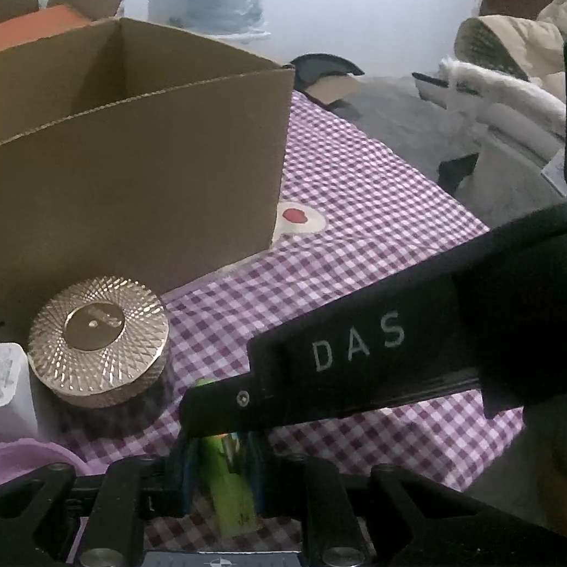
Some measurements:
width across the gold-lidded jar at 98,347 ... 5.5cm
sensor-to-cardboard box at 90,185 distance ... 14.3cm
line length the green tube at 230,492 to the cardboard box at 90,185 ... 12.6cm
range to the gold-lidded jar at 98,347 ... 14.5cm
